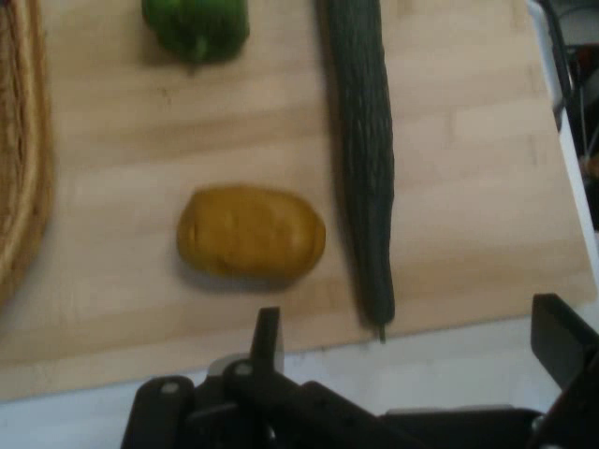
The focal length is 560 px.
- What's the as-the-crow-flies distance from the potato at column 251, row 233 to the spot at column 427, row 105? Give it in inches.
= 6.2
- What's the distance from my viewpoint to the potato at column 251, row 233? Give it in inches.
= 13.4
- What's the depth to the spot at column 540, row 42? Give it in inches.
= 16.1
